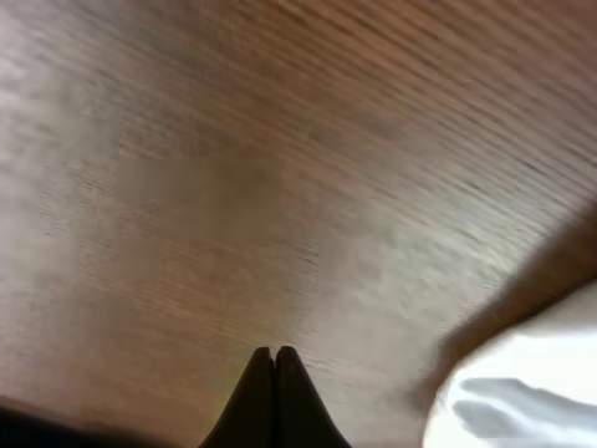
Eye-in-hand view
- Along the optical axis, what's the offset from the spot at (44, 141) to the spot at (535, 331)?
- 0.020 m.
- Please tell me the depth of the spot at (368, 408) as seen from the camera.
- 0.164 m.
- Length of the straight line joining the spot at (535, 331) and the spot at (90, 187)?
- 0.129 m.
